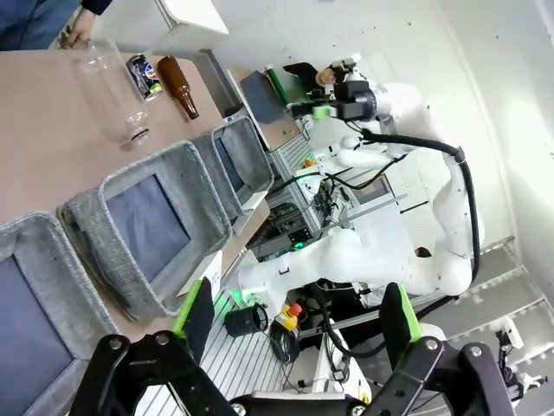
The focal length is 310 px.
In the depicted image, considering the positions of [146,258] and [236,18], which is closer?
[146,258]

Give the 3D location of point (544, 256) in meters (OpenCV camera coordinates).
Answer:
(2.588, 0.419, 2.222)

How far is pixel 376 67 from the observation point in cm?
290.5

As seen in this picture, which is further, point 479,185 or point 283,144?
point 479,185

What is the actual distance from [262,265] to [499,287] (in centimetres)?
301.9

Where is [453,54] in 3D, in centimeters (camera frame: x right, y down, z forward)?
(180.4, -162.1, 257.9)

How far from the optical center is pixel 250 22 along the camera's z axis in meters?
3.066

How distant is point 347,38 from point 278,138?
1.728 meters

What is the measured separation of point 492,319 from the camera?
2413 mm

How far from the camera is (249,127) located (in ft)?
3.023

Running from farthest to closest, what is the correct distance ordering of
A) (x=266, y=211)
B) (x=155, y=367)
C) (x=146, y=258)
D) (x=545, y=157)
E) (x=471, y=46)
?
(x=471, y=46) > (x=545, y=157) > (x=266, y=211) > (x=146, y=258) > (x=155, y=367)

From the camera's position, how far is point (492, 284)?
2796mm

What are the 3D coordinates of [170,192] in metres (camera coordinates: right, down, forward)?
(-0.219, -0.041, 0.625)

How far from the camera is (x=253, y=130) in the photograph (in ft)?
3.047

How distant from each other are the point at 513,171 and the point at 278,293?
2906mm

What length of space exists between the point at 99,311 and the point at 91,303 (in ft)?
0.048

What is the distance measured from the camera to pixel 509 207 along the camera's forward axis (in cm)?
286.7

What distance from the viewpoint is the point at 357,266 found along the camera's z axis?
0.821m

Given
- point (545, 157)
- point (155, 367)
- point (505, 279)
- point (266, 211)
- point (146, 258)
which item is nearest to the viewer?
point (155, 367)

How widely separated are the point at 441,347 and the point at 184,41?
338.9 centimetres

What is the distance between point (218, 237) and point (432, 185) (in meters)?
3.032

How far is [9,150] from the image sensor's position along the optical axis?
1.097ft

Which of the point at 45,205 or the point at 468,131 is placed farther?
the point at 468,131
